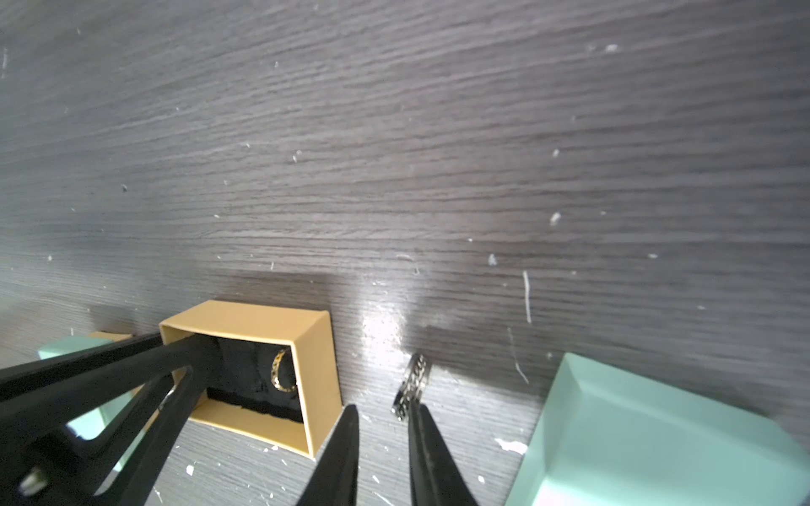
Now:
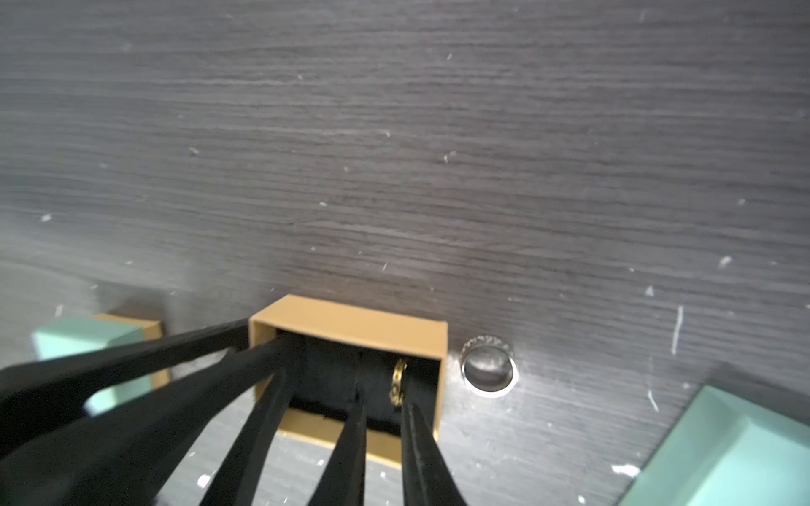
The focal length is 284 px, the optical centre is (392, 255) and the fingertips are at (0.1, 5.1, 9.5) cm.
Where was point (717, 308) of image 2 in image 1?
[559, 269]
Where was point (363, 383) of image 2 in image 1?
[264, 374]
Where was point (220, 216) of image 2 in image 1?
[152, 238]
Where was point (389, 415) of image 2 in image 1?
[287, 401]
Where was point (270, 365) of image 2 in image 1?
[169, 362]
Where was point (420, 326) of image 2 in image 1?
[296, 316]
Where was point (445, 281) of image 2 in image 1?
[320, 273]
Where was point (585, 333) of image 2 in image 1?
[445, 309]
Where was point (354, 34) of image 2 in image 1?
[206, 62]
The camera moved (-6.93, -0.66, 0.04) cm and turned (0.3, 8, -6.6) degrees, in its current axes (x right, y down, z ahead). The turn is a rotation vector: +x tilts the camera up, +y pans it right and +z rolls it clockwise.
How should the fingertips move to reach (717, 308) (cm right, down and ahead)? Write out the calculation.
In image 1: (559, 269)
Lens distortion: small
Without the rotation = (559, 269) rotated by (-0.3, -8, 6.6) degrees = (507, 285)
Disparity in x = 507 - 717 = -210 px
Pixels from centre = 507 - 392 = 115 px
Depth = (focal length * move right - pixels from centre * move ahead) / disparity = (284 * (-6.93) - 115 * 0.04) / (-210) = (-1968.12 - 4.6) / (-210) = -1972.72 / (-210) = 9.4 cm
Right of the camera: about 10.8 cm
Down from the camera: about 1.6 cm
From the fingertips = (right, down, depth) - fingertips = (10.8, 1.6, 9.4) - (0.1, 5.1, 9.5) = (10.7, -3.5, -0.1) cm
Between the fingers? no
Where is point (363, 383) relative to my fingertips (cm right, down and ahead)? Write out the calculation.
In image 1: (264, 374)
Lens distortion: small
Without the rotation = (264, 374) rotated by (-0.3, -8, 6.6) degrees = (198, 366)
Disparity in x = 198 - 363 = -165 px
Pixels from centre = 198 - 392 = -194 px
Depth = (focal length * move right - pixels from centre * move ahead) / disparity = (284 * (-6.93) - (-194) * 0.04) / (-165) = (-1968.12 - (-7.76)) / (-165) = -1960.36 / (-165) = 11.9 cm
Right of the camera: about -1.2 cm
Down from the camera: about 5.0 cm
From the fingertips = (right, down, depth) - fingertips = (-1.2, 5.0, 11.9) - (0.1, 5.1, 9.5) = (-1.3, -0.1, 2.4) cm
Between the fingers? no
